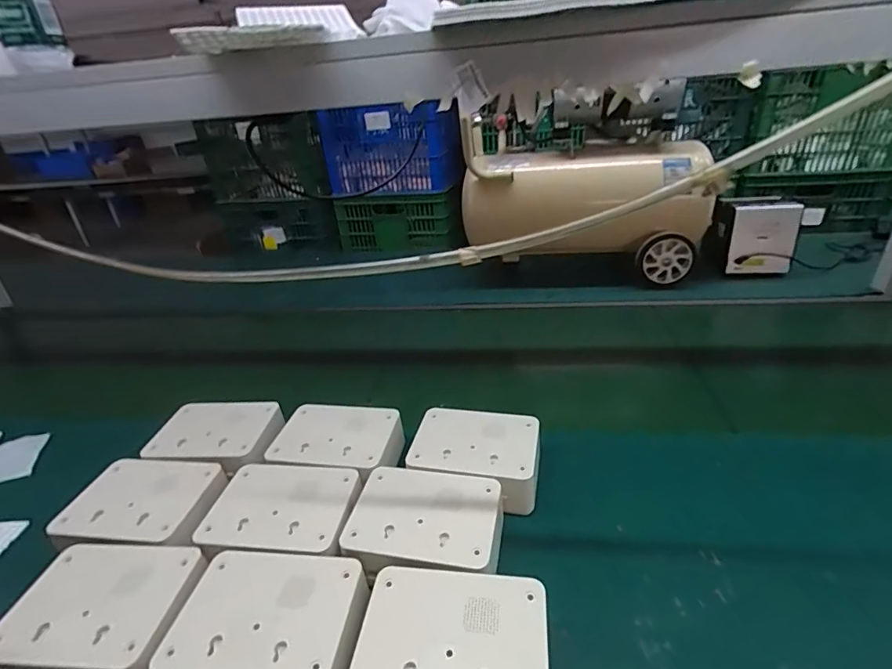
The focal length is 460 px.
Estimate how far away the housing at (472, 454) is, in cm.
53.5
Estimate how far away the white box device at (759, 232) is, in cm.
98.6
